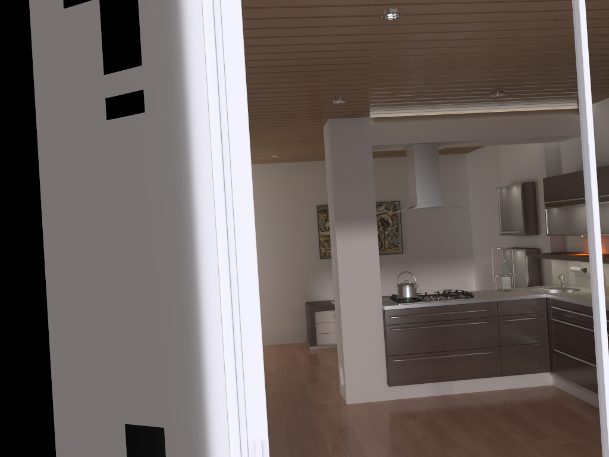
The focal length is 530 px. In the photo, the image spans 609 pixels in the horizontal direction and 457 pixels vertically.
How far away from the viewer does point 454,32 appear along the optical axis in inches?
115

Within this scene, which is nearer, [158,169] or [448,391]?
[158,169]

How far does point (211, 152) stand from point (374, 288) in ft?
12.2

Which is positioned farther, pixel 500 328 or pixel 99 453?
pixel 500 328

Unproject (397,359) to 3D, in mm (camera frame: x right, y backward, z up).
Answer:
(873, -4945, -1224)

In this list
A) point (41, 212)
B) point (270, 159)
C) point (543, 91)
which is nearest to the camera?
point (41, 212)

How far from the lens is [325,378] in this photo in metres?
5.90

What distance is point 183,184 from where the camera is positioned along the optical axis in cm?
147

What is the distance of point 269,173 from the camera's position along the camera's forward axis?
7.87 m

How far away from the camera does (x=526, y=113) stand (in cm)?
520

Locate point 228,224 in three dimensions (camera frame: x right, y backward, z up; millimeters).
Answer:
(-217, -1499, 13)

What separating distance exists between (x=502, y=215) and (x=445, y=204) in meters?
1.71

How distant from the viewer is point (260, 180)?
786cm

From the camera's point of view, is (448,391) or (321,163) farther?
(321,163)

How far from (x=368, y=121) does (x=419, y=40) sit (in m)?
2.00

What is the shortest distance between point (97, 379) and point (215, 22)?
1051 millimetres

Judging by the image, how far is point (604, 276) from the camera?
4.77 meters

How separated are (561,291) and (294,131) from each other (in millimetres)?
3216

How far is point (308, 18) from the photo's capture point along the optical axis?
2.62 meters

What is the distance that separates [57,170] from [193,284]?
19.0 inches

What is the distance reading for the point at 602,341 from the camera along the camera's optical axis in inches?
63.1

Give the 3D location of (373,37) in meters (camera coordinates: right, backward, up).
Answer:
(0.38, -2.93, 1.06)

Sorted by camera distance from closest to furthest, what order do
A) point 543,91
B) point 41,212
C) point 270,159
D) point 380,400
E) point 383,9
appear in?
point 41,212, point 383,9, point 543,91, point 380,400, point 270,159
